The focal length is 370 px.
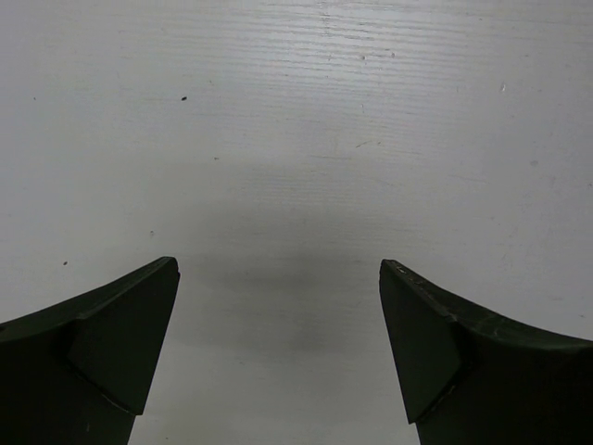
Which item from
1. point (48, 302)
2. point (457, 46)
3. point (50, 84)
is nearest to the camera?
point (457, 46)

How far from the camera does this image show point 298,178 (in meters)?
0.251

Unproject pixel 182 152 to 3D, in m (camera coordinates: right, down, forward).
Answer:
(-0.074, -0.051, 0.251)

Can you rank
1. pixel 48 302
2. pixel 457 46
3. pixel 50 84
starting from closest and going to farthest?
pixel 457 46
pixel 50 84
pixel 48 302

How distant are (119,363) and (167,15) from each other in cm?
21.8

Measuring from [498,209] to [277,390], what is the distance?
21.6cm

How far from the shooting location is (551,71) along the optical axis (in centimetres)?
22.4

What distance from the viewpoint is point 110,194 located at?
0.860ft

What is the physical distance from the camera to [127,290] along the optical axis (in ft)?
0.346

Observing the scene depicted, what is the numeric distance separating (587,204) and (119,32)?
0.332 m

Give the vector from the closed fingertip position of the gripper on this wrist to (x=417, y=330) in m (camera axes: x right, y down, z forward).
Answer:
(0.043, 0.014, -0.044)

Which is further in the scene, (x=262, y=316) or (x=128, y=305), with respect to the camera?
(x=262, y=316)

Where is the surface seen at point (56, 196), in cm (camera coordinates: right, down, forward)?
(-17.2, -2.2, 26.5)

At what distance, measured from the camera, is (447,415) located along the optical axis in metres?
0.086

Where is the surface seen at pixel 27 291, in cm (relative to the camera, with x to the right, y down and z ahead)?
(-20.9, 5.2, 28.7)

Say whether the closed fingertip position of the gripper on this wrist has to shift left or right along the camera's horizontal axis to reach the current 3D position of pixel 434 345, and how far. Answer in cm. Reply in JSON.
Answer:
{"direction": "right", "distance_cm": 4.3}

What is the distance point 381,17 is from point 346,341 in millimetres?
226

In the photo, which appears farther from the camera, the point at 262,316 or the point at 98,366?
the point at 262,316

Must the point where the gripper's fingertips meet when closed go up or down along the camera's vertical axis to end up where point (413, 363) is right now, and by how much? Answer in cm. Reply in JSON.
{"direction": "down", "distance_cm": 2.5}

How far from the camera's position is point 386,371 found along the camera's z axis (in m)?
0.284

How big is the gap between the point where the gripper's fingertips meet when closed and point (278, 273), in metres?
0.121

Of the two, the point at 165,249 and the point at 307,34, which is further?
the point at 165,249

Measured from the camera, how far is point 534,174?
9.45 inches

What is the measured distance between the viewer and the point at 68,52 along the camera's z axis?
0.784ft

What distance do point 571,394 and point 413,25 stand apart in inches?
8.99

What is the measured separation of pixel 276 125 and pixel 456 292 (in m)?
0.176

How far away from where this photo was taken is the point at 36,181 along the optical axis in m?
0.263
